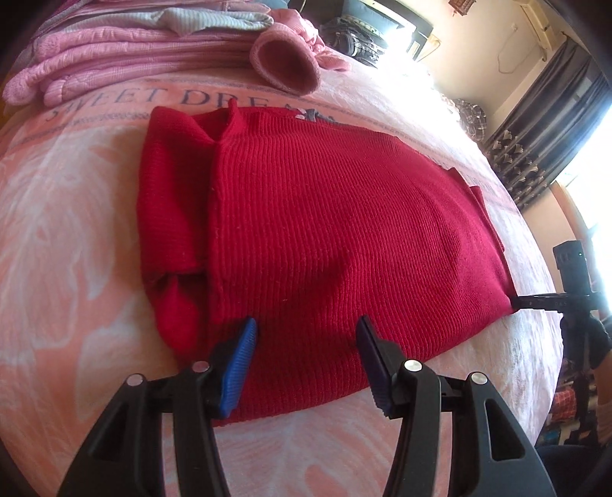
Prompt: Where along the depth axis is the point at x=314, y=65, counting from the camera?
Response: 238 millimetres

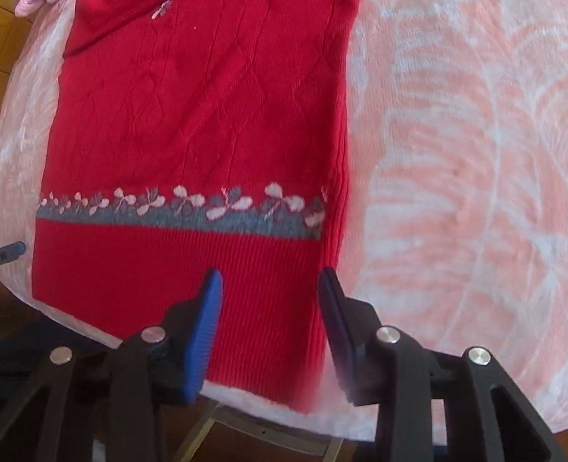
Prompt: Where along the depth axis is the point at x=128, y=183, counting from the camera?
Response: 258 millimetres

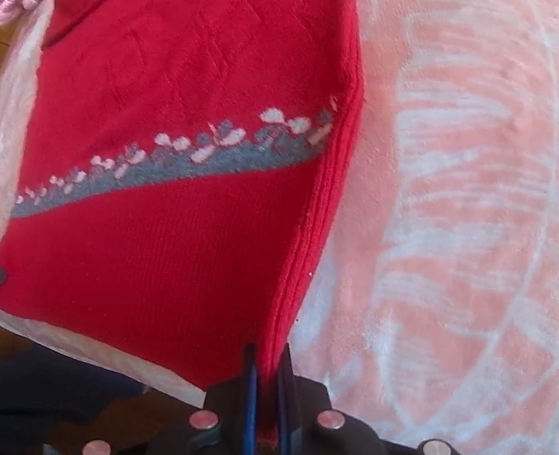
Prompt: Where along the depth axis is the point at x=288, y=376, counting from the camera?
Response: 94 millimetres

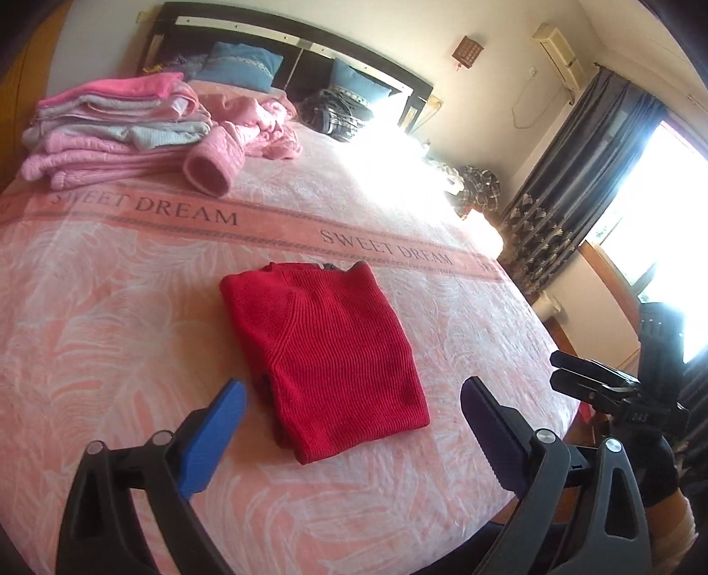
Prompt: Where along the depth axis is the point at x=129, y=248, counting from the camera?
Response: 307 millimetres

